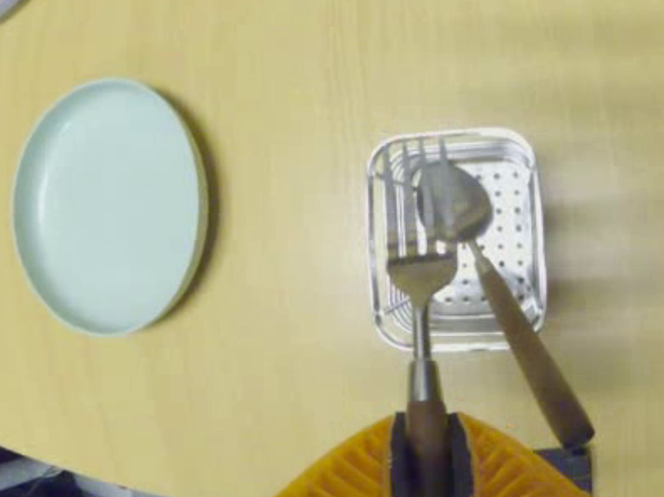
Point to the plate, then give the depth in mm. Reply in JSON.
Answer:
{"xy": [110, 207], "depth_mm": 399}

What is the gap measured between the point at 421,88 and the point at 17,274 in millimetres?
405

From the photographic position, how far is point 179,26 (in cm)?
38.8

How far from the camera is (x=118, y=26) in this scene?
0.41m

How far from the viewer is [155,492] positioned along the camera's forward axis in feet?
1.32

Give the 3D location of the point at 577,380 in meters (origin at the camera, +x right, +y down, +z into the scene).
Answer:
(0.142, 0.096, 0.294)

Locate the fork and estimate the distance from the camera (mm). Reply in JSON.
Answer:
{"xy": [421, 282], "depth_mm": 163}

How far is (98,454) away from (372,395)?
0.28 meters

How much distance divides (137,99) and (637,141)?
351 mm

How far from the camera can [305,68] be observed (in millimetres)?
354

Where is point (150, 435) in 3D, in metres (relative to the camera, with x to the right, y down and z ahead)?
(-0.152, 0.174, 0.395)

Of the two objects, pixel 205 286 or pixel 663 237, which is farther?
pixel 205 286

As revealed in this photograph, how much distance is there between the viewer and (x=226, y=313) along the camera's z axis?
1.213ft

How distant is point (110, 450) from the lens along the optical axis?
16.32 inches

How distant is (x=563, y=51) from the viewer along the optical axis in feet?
0.97

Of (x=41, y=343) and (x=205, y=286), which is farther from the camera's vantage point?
(x=41, y=343)

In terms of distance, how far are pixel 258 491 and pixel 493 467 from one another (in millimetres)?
312

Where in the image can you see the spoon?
(454, 204)

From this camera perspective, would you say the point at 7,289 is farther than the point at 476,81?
Yes

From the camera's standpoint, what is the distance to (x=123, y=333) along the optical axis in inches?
14.56

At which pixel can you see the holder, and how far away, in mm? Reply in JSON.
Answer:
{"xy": [518, 156], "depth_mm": 296}
